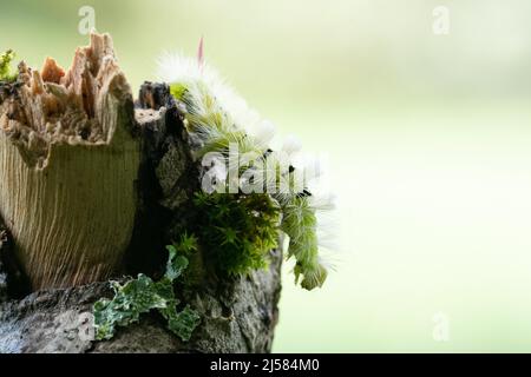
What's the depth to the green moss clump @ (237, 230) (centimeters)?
I'd say 15.1 centimeters.

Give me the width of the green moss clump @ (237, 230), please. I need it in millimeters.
About 13 millimeters.

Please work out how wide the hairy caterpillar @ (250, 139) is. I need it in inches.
Just about 0.5 inches.

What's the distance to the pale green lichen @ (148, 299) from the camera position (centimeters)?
14.1 centimeters from the camera.

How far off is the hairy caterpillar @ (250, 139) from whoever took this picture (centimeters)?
The camera is 15.2 centimeters from the hairy caterpillar @ (250, 139).

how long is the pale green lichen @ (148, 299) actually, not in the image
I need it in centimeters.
close to 1.8 centimeters

